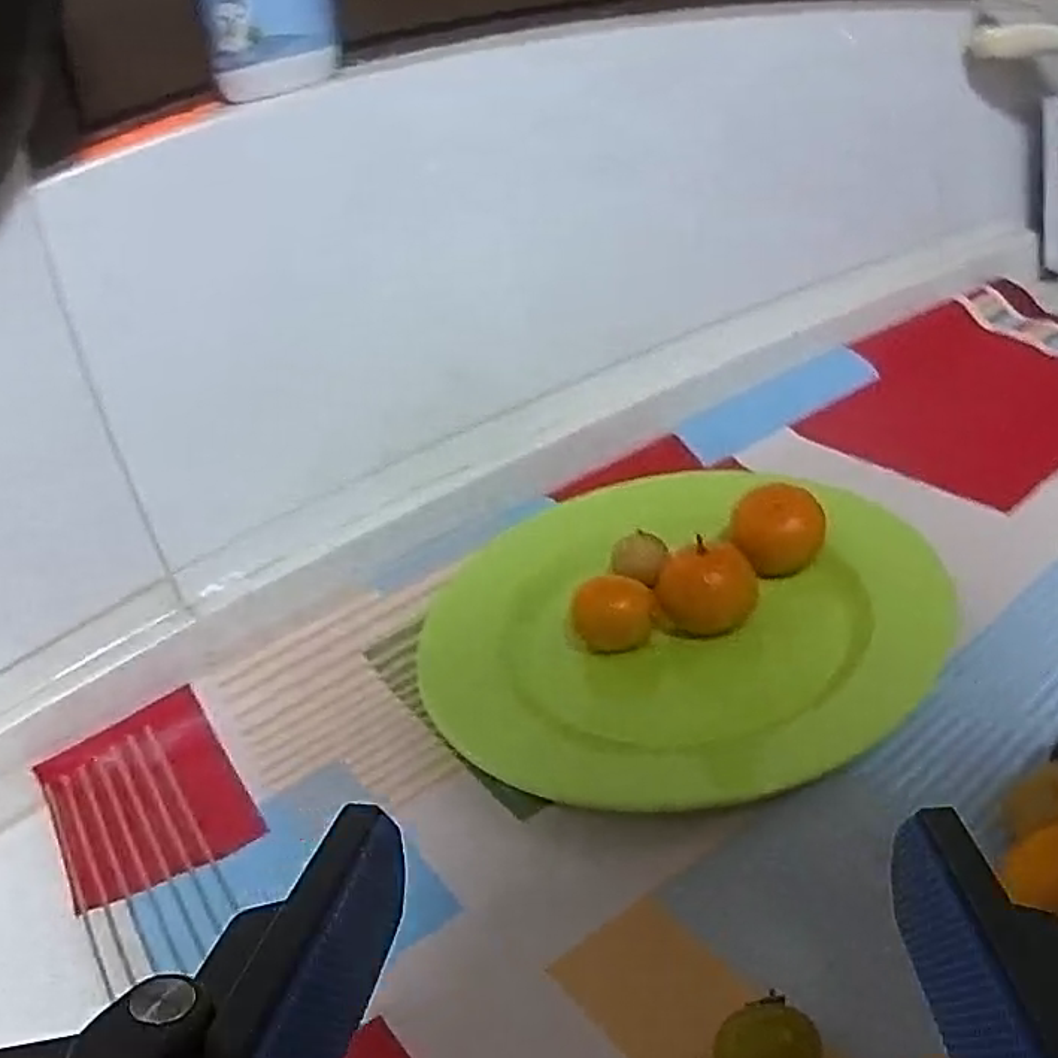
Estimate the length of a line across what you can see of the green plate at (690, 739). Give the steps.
Actual span ≈ 21.7 cm
Edges: (420, 640), (954, 640)
Span in pixels = 954 - 420 = 534 px
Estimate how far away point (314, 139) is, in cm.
34.5
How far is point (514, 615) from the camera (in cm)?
40.0
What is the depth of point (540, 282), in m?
0.449
